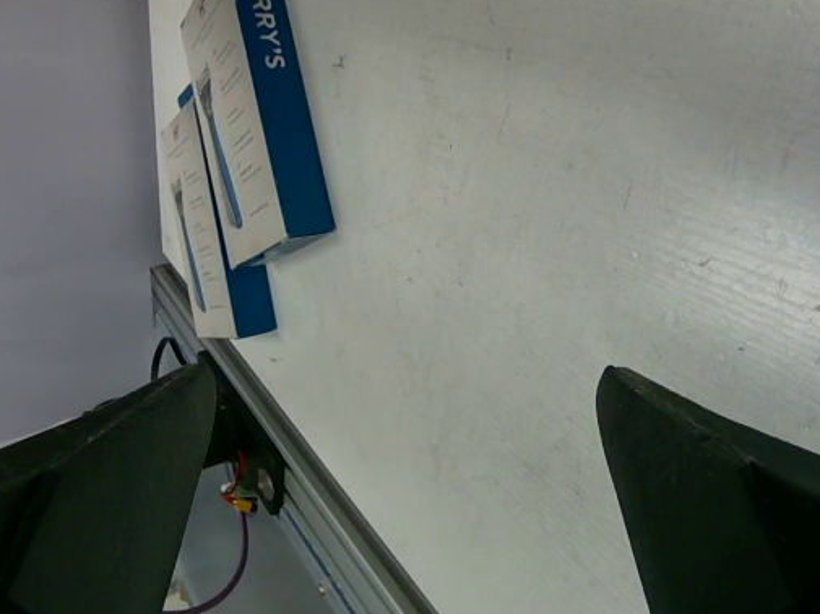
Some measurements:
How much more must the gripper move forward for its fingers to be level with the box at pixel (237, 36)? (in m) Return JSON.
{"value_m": 0.290}
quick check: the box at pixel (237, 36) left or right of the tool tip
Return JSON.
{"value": "left"}
